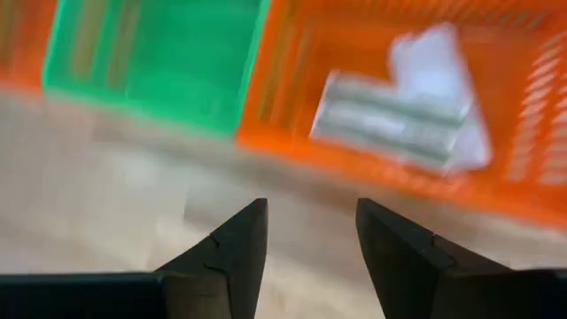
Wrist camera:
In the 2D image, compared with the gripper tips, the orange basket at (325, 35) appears higher.
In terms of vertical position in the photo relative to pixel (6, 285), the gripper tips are further up.
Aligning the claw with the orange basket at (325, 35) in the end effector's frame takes 1.4 centimetres right and 6.6 centimetres up.
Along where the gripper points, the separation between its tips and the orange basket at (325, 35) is 11.1 centimetres.
